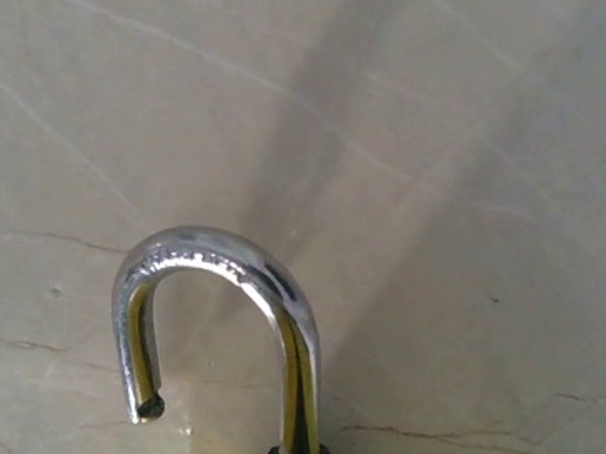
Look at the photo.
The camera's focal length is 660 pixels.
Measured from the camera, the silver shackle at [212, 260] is 0.078 m away.
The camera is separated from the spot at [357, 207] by 0.081 m.
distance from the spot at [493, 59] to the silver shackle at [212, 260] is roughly 0.040 m
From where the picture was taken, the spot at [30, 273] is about 0.089 m away.
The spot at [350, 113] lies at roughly 0.079 m from the camera.
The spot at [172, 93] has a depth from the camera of 0.081 m.
